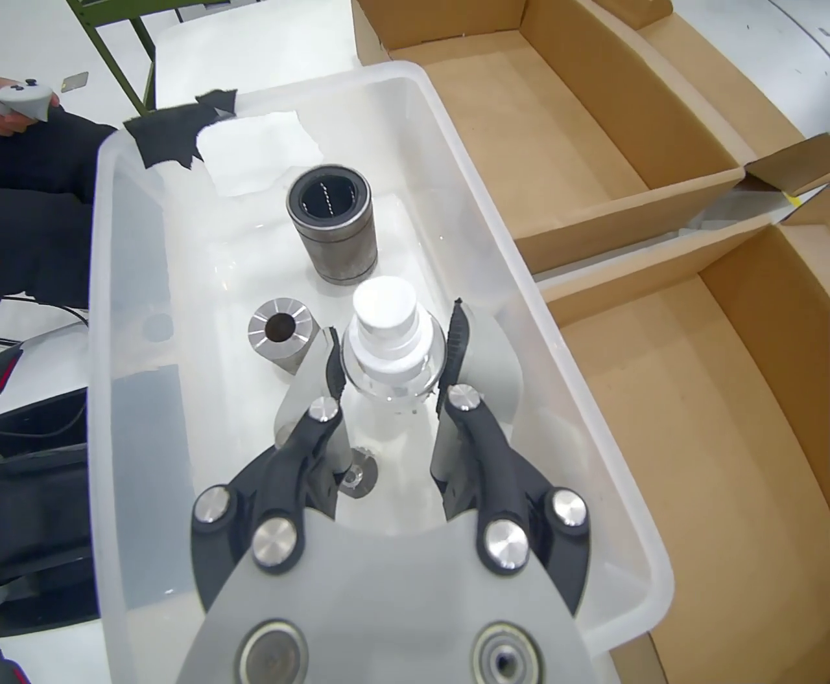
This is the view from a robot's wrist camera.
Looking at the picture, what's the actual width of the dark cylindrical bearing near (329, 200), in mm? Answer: 45 mm or so.
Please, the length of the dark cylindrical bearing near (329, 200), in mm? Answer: About 80 mm.
